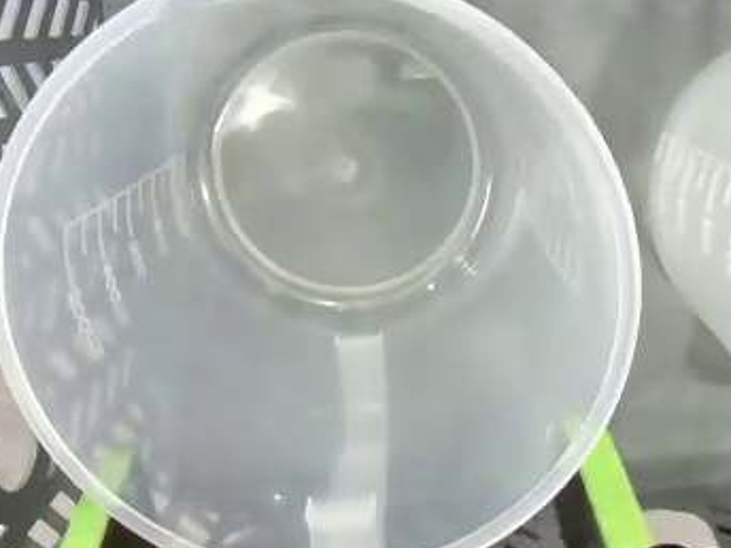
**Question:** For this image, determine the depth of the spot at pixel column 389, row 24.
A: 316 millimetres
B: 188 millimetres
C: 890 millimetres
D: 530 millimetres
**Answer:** B

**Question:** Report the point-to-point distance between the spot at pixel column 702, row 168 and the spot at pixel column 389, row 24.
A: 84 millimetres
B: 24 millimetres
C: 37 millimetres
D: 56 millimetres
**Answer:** A

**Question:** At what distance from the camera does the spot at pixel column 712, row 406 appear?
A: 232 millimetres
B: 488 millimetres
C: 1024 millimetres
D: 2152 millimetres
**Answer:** A

